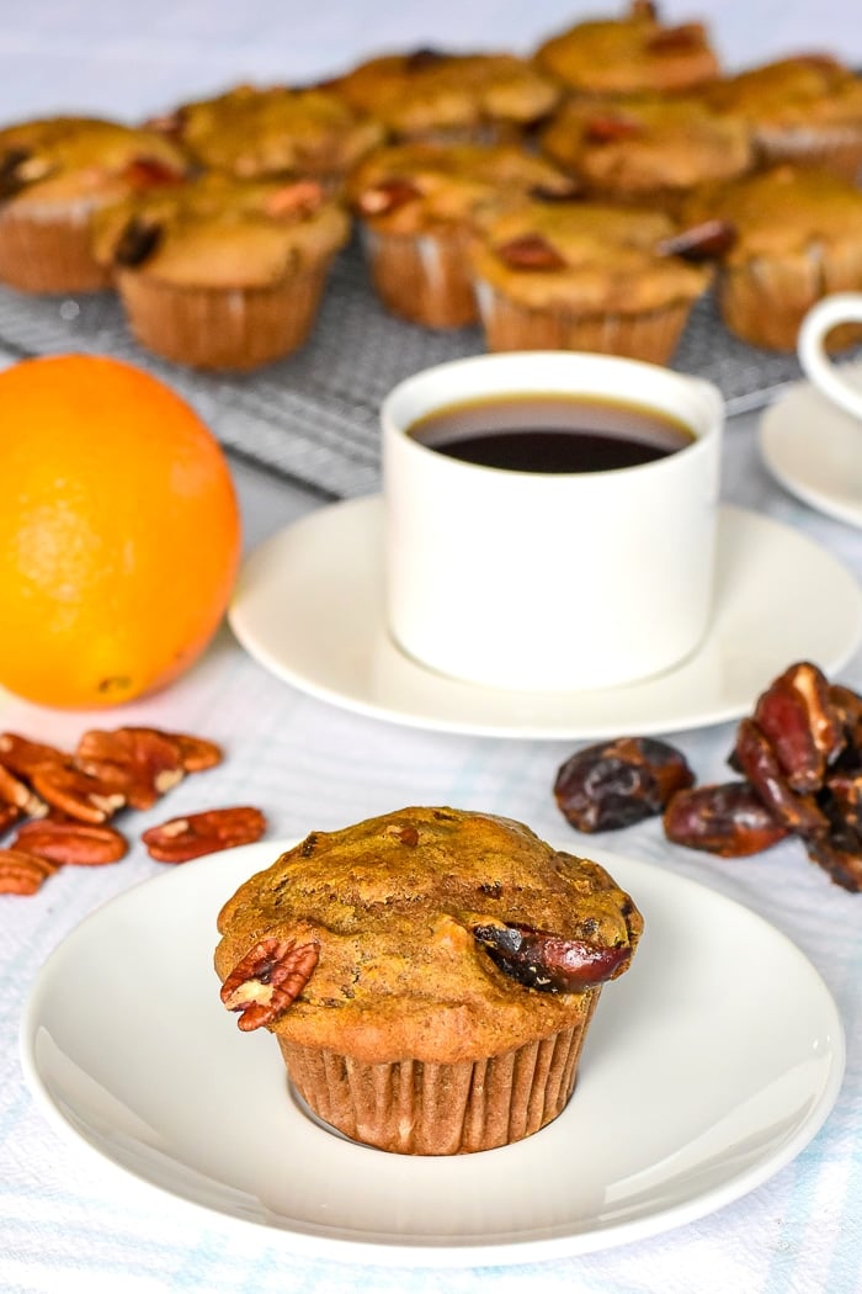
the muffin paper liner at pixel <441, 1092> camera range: 47.2 centimeters.
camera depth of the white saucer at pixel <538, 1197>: 46.2 centimeters.
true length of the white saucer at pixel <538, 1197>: 14.8 centimeters.
